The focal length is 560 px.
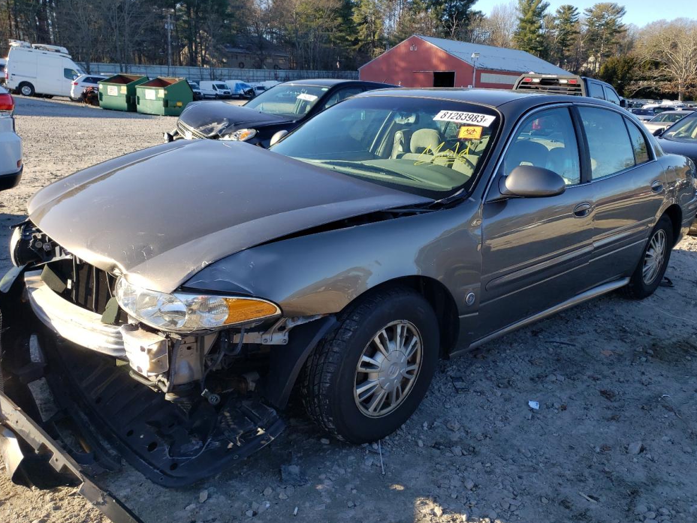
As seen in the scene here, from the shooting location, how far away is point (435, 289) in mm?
2890

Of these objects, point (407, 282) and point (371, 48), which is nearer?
point (407, 282)

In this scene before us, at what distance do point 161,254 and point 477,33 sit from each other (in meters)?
78.9

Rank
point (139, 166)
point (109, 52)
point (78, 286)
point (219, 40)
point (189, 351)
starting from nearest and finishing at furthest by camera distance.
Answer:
point (189, 351), point (78, 286), point (139, 166), point (109, 52), point (219, 40)

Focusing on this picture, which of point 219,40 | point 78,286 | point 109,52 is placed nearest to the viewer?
point 78,286

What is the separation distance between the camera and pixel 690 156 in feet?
24.3

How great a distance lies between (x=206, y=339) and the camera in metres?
2.14

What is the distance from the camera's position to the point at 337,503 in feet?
7.86

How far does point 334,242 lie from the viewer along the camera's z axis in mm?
2357

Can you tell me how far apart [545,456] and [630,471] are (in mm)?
404

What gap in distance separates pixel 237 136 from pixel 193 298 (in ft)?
19.9

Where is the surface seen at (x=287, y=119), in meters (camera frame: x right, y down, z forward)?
(-0.92, -2.15, 8.42)

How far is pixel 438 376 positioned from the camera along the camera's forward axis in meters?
3.48

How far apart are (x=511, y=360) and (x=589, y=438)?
2.79 feet

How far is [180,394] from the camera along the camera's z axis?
7.05 ft

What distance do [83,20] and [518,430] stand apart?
55.7 metres

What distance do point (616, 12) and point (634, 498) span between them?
8197 cm

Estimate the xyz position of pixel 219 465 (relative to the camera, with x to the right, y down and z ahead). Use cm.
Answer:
(-51, 80, 222)

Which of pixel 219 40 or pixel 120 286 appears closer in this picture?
pixel 120 286

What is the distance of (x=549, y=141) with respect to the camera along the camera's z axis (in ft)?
11.5

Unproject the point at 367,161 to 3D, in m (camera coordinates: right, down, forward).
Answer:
(0.11, -0.61, 3.39)

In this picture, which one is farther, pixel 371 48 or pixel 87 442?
pixel 371 48

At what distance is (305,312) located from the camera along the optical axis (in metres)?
2.25
